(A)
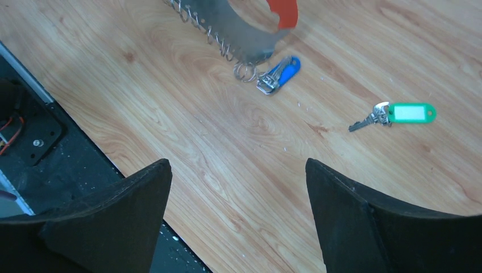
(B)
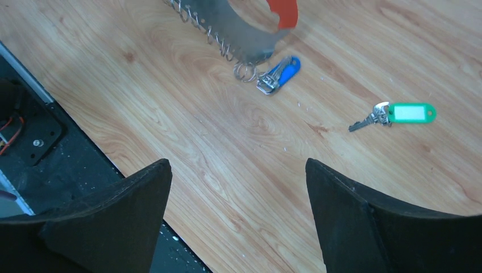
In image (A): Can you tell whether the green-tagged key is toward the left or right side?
Right.
